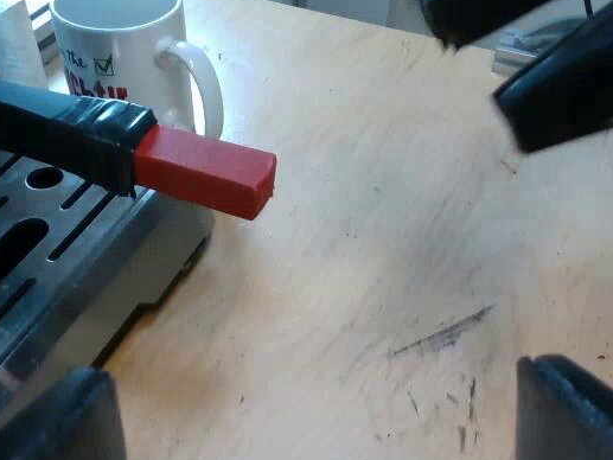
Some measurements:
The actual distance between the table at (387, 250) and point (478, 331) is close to 0.076 metres.
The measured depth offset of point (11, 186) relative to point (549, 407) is 0.274 metres.
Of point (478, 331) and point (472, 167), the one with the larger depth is point (472, 167).
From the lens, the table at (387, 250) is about 0.434 metres away.
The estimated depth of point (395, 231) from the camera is 0.447 metres.
